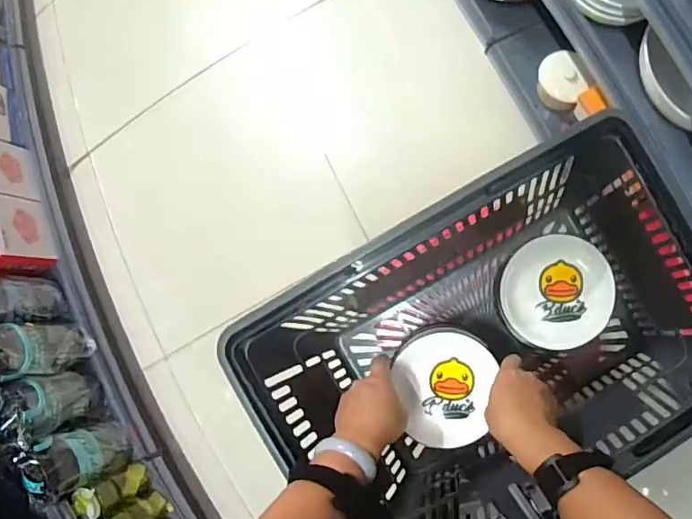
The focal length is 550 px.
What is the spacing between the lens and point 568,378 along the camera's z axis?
71.0 centimetres

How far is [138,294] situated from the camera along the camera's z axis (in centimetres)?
137.7

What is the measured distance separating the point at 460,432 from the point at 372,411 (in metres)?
0.14

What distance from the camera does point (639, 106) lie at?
2.336ft

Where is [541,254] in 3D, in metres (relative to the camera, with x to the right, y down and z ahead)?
(0.223, -0.005, 0.605)

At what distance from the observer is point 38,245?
46.64 inches

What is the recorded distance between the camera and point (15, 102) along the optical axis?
131.7 centimetres

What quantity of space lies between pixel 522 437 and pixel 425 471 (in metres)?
0.29

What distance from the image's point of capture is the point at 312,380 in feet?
2.14

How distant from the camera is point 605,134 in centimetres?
48.2

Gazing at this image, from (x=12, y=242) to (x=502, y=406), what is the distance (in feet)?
3.67

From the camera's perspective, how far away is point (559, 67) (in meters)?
0.93

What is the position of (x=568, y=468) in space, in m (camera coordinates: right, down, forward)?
(0.179, 0.179, 0.413)

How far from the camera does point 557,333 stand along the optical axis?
583 mm

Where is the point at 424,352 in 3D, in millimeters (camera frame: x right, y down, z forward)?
(90, 108, 635)
